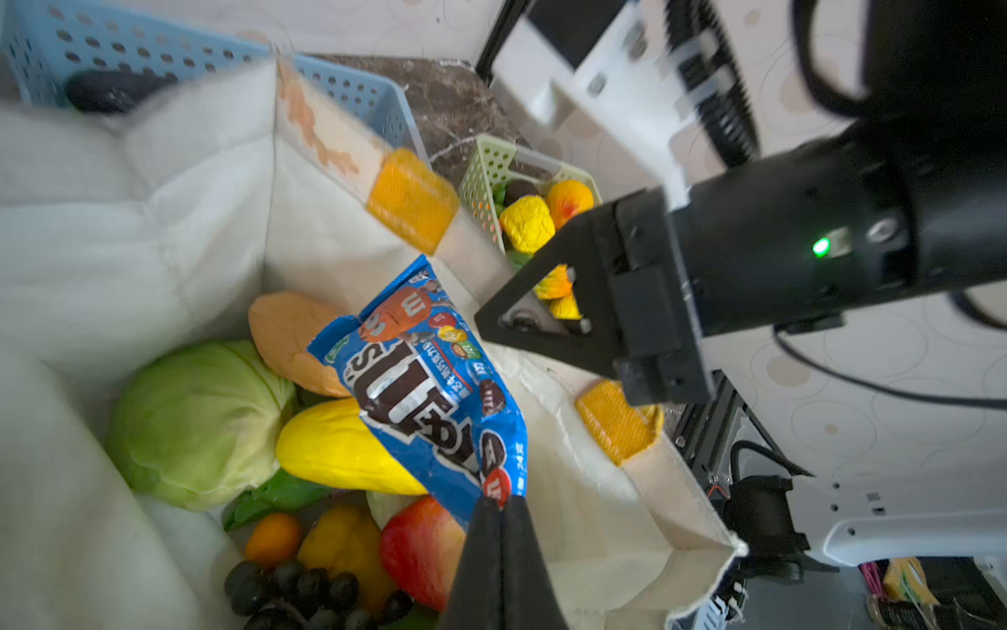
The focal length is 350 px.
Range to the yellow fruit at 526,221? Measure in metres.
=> Roughly 0.446 m from the viewpoint.
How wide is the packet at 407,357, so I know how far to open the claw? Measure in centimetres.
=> The packet at 407,357: about 4.3 cm.
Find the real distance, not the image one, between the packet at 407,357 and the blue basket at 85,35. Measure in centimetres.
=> 40.4 cm
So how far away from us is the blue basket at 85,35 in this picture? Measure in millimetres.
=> Somewhere near 279 mm.
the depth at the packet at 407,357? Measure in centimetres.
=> Its depth is about 12.2 cm.
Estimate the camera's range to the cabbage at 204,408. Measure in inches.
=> Looks like 7.8 in.
